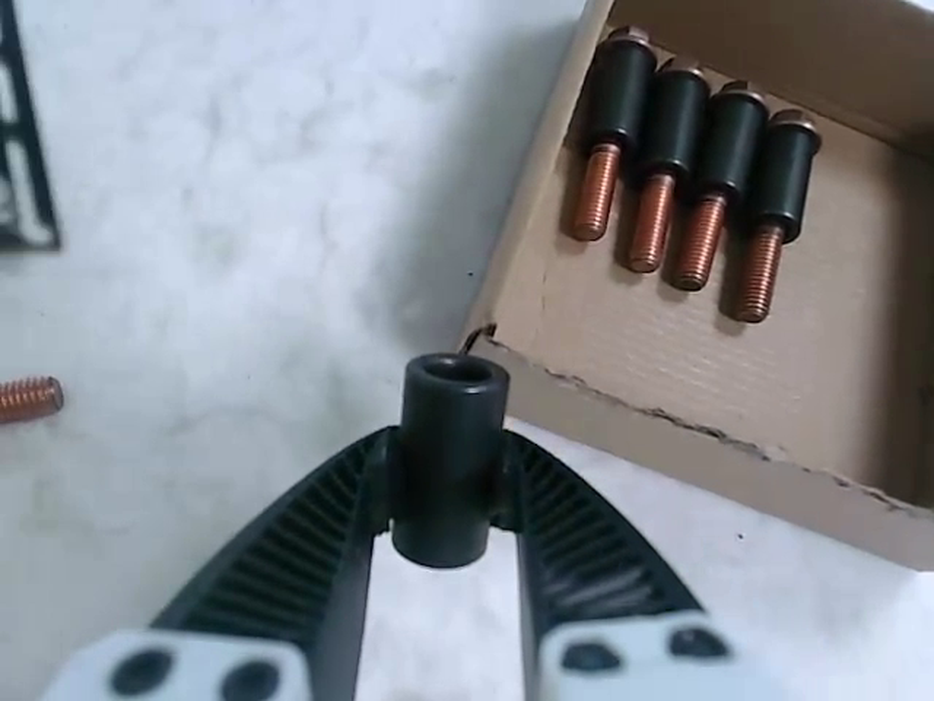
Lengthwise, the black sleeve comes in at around 4.2cm.
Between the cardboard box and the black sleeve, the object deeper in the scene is the cardboard box.
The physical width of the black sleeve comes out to 2.1cm.
